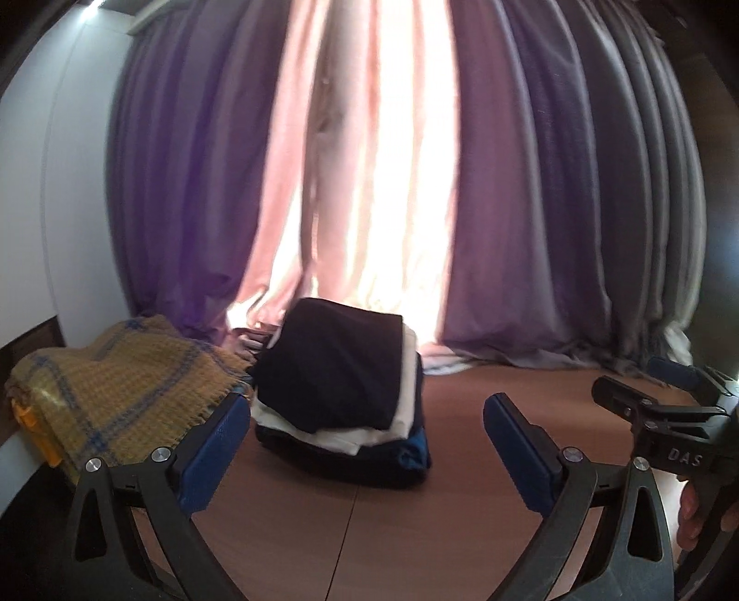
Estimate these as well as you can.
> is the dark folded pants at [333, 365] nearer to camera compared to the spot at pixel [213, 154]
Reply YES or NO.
YES
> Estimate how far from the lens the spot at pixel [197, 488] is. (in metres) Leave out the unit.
0.064
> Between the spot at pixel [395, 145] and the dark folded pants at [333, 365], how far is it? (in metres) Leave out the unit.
0.411
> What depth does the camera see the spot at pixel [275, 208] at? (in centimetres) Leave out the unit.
52.0
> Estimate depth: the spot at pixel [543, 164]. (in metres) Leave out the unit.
0.481
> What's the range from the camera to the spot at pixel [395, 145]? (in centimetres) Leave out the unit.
46.8
